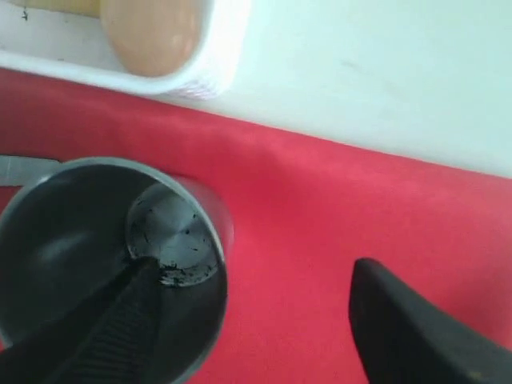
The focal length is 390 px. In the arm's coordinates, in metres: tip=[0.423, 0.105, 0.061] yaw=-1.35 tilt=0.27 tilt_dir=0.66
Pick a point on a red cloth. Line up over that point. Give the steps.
Red cloth: pixel (317, 204)
Going straight down, the gripper lands at: (267, 227)
Offset right in the picture ≈ 0.022 m
Offset up in the picture ≈ 0.012 m
Picture right, in the arm's axes = (cos(yaw), sin(yaw)) = (cos(-1.35), sin(-1.35)) = (0.219, -0.976)
Picture up, in the arm's axes = (-sin(yaw), cos(yaw)) = (0.976, 0.219)
Move = offset right × picture right + offset up × picture up = 0.022 × (0.219, -0.976) + 0.012 × (0.976, 0.219) = (0.017, -0.019) m
Target = tip + move = (0.423, 0.105) + (0.017, -0.019) = (0.440, 0.086) m
Length of the move = √(0.017² + (-0.019)²) = 0.025 m
Already lined up (within 0.02 m)? 0.025 ≥ 0.02, so no
